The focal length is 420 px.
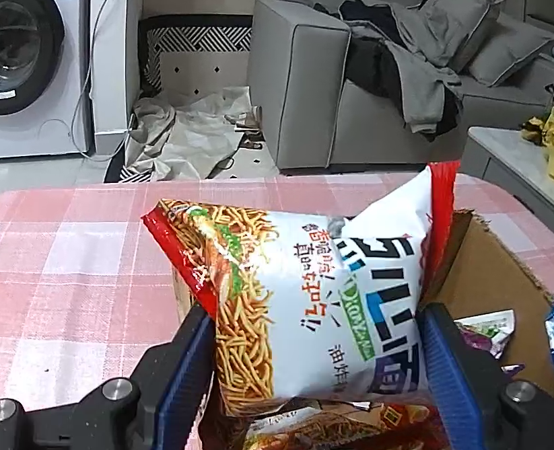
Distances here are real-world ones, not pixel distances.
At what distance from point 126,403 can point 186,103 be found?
2488 mm

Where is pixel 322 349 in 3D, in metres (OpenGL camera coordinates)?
(0.011, -0.032, -0.104)

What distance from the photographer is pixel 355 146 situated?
1.79 meters

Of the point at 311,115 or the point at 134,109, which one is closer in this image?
the point at 311,115

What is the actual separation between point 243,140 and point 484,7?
1457mm

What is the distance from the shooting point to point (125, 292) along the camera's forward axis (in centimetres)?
40.5

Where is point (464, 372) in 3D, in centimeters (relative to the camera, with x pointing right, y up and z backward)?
(4.1, -3.3, -8.1)

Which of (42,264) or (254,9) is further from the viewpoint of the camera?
(254,9)

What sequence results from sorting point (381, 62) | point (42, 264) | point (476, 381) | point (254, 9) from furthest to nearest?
point (254, 9) → point (381, 62) → point (42, 264) → point (476, 381)

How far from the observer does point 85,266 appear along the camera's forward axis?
428mm

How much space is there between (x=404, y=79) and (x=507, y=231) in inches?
47.75

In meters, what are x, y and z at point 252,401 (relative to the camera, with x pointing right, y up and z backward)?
(-0.007, -0.046, -0.102)

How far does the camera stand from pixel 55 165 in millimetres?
1765

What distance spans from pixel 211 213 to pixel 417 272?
0.06m

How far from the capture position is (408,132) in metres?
1.76

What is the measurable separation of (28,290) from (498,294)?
45.5 cm

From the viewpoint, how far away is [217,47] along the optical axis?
2.35 metres

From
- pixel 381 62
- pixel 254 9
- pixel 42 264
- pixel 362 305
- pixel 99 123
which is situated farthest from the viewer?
pixel 254 9

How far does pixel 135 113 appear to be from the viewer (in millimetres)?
1995

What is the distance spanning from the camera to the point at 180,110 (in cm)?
228.3

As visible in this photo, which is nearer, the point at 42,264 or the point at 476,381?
the point at 476,381

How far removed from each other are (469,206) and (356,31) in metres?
1.35

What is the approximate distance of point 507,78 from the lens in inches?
80.47
